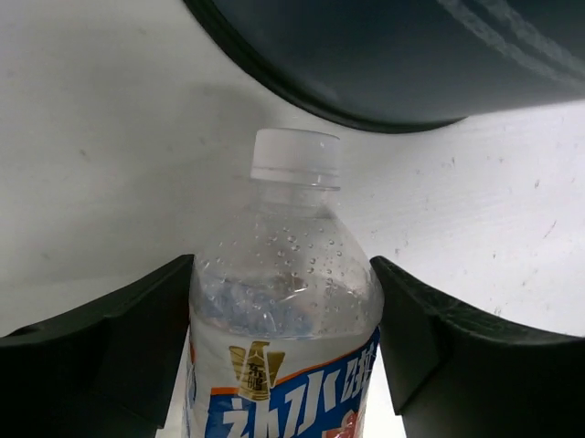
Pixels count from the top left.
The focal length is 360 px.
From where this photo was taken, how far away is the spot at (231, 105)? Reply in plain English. Along the camera's viewing axis, the spot at (231, 105) is 14.7 centimeters out.
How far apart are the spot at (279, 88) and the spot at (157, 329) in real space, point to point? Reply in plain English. The distance from the spot at (279, 88) to the spot at (157, 329) is 10.2 centimeters.
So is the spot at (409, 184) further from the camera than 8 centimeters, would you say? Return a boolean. true
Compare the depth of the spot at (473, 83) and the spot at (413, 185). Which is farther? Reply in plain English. In this photo, of the spot at (473, 83) and the spot at (413, 185), the more distant one is the spot at (413, 185).
